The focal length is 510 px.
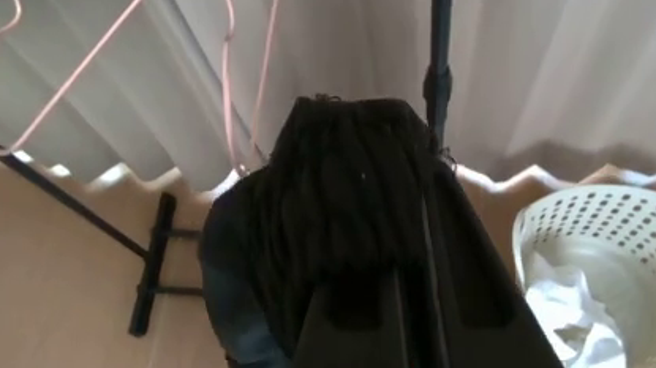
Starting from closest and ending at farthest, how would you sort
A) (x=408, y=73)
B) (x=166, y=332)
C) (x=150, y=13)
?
1. (x=150, y=13)
2. (x=408, y=73)
3. (x=166, y=332)

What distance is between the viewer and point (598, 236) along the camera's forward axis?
47.69 inches

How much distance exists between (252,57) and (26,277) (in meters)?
1.013

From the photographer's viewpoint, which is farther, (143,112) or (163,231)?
(163,231)

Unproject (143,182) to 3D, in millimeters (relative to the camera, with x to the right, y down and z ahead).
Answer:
(-557, -4, 1605)

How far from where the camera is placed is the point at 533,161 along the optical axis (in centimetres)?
132.7

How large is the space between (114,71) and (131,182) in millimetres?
624

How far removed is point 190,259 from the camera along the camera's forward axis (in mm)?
1471

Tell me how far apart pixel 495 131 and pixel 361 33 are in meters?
0.442

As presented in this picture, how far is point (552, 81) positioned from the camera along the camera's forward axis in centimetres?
100.1

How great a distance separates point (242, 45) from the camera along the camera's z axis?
0.989 meters

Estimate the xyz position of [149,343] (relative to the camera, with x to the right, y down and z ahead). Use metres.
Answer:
(-0.467, 0.421, 1.382)

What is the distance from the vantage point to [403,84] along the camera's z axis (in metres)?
1.080

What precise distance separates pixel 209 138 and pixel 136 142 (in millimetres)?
202

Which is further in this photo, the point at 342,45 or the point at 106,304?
the point at 106,304

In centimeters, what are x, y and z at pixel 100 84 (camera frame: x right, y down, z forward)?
(-49.3, -21.7, 115.8)

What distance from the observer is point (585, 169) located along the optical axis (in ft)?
4.301

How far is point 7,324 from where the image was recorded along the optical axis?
1.468 metres

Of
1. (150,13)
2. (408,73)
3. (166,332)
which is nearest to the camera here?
(150,13)

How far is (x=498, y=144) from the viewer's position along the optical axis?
125.1 cm

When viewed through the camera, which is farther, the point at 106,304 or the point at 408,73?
the point at 106,304

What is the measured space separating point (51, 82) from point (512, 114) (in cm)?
100.9

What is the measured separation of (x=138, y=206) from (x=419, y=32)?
103.9 centimetres
